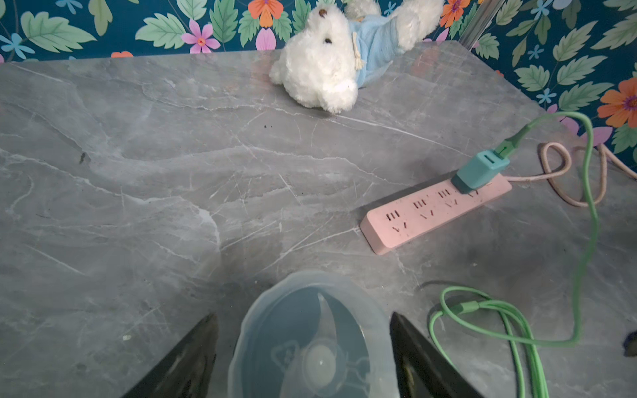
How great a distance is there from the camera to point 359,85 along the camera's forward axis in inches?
14.18

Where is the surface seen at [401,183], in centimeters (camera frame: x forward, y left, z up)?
(31.7, -13.2, 2.2)

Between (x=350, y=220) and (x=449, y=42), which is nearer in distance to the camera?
(x=350, y=220)

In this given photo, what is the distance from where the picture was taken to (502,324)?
9.29 inches

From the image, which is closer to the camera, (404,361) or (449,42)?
(404,361)

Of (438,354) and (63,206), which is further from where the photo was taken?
(63,206)

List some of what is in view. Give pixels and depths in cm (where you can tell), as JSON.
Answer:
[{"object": "pink power strip", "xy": [430, 211], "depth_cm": 26.4}, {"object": "teal charger plug", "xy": [478, 169], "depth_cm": 26.1}, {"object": "cordless meat grinder", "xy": [317, 344]}]

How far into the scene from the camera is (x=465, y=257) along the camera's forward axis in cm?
27.1

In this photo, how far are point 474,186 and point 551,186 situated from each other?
223mm

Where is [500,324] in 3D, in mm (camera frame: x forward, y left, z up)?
(236, -204, -124)

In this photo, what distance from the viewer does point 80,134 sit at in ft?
0.89

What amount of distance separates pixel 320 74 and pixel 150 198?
253mm

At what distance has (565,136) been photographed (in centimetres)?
46.1

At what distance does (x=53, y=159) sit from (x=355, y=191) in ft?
1.16

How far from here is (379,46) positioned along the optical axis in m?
0.32

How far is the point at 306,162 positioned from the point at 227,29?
0.986ft

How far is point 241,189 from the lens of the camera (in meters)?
0.27

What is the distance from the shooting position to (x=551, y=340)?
0.772 feet
